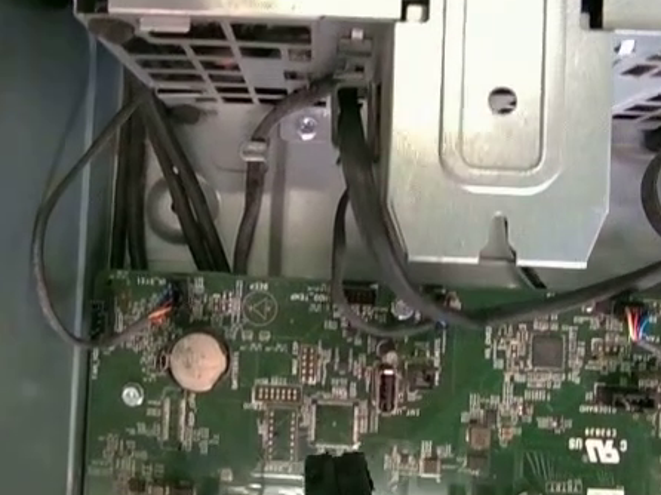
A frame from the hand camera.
[request] Compare the spot at pixel column 584, row 163 with the spot at pixel column 125, row 463: which one is closer to the camera?
a. the spot at pixel column 125, row 463 b. the spot at pixel column 584, row 163
[reply] b
[request] how far away is the spot at pixel column 467, row 114 from the camera in this shot
a. 7.2 centimetres b. 12.8 centimetres
[reply] b
[request] Which one is farther, camera-wise: the spot at pixel column 621, row 429 or the spot at pixel column 411, row 37?
a. the spot at pixel column 411, row 37 b. the spot at pixel column 621, row 429
[reply] b
[request] If you stretched a string from the spot at pixel column 411, row 37 straight to the spot at pixel column 104, row 291, how long would it be?
a. 13.9 centimetres b. 2.5 centimetres c. 4.5 centimetres d. 7.9 centimetres
[reply] a
[request] Could you estimate how far the spot at pixel column 145, row 329 is from the camera?
a. 20.8 centimetres b. 55.7 centimetres c. 34.0 centimetres
[reply] a
[request] Is the spot at pixel column 104, row 291 at less than 47 centimetres from the camera?
a. No b. Yes
[reply] b
